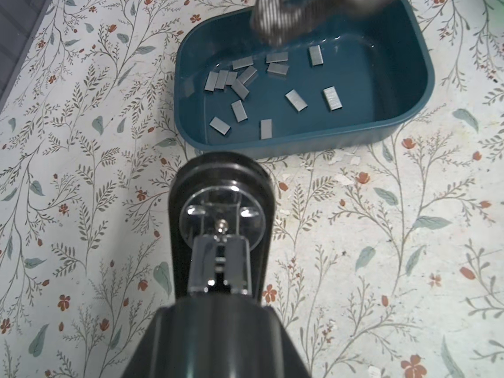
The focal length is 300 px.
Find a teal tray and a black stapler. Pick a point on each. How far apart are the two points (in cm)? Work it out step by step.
Teal tray: at (293, 145), depth ~ 29.9 cm
Black stapler: at (219, 255), depth ~ 7.9 cm
Gap in the image plane ~ 8.5 cm
Depth gap = 29.9 - 7.9 = 22.0 cm
Total distance = sqrt(gap in the image plane**2 + depth gap**2) = sqrt(8.5**2 + 22.0**2) = 23.6 cm
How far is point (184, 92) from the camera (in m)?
0.345
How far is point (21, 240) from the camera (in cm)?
39.5
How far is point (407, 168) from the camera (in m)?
0.298
